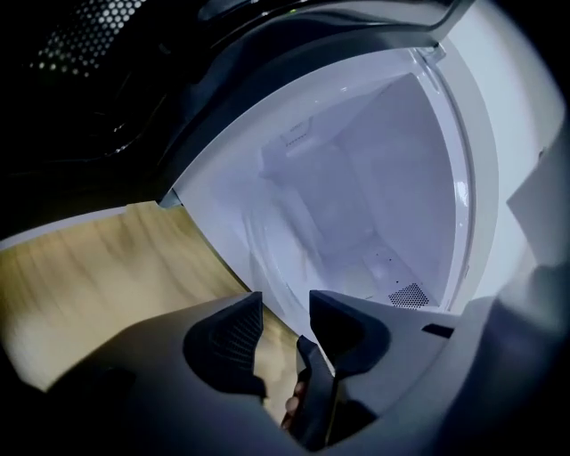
What's the range from the camera to point column 391, row 246?

Maybe 0.311 m.

Is the gap between the camera and point column 327, row 165 smaller than 0.5 m?

Yes.

How much is the distance from point column 349, row 144 to point column 378, row 133?

Somewhere around 0.094 m.

Give me the depth of point column 345, row 144.

I'd estimate 0.319 m.

